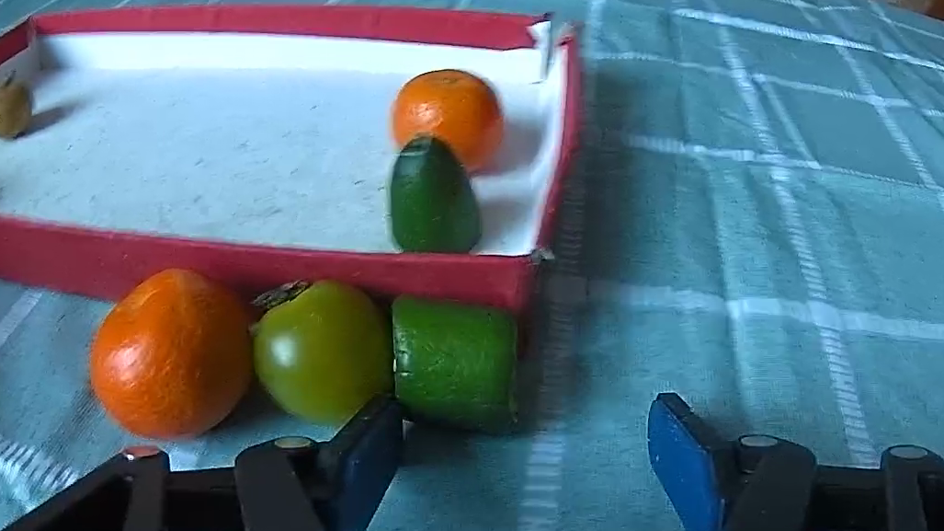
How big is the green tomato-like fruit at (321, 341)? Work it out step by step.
Actual size ~ 3.5 cm
Opposite edges: (319, 282), (325, 425)
Size in the image = sqrt((325 - 319)**2 + (425 - 282)**2) = 143 px
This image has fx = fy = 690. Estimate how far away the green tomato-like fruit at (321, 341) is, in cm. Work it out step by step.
Distance from the camera = focal length * actual size / size in the image = 690 * 3.5 / 143 = 16.9 cm
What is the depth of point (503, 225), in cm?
24.3
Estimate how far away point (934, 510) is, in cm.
7.6
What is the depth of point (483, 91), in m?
0.255
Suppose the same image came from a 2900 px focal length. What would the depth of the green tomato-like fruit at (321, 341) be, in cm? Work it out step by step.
Distance from the camera = focal length * actual size / size in the image = 2900 * 3.5 / 143 = 71.0 cm
